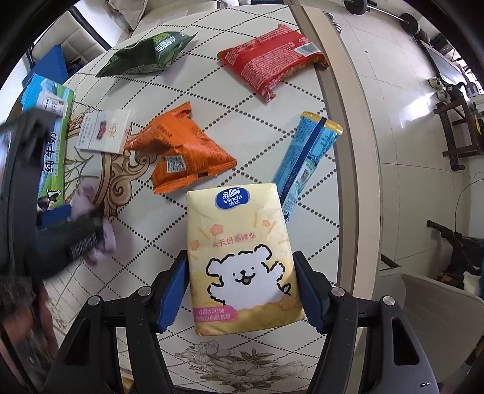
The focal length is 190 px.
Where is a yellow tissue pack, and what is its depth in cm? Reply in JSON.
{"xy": [242, 254], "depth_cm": 9.6}
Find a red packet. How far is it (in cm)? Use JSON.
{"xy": [269, 60], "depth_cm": 14.2}
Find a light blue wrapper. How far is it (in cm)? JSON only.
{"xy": [305, 160], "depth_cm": 15.6}
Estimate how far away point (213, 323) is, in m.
0.085
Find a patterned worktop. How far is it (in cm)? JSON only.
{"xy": [169, 224], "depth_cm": 19.0}
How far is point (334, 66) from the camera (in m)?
0.158
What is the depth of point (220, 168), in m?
0.170
